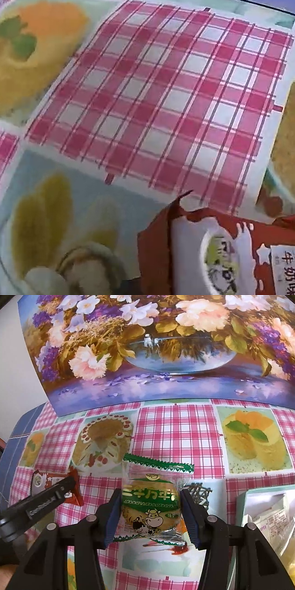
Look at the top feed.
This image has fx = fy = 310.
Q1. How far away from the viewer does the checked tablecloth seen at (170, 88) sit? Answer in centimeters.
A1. roughly 16.9 cm

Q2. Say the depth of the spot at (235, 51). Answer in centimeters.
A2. roughly 17.3 cm

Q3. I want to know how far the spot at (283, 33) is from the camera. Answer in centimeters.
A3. roughly 17.7 cm

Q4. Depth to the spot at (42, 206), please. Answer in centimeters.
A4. roughly 15.0 cm

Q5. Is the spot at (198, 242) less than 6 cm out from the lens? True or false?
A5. false

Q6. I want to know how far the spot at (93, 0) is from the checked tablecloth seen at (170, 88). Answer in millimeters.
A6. roughly 116 mm

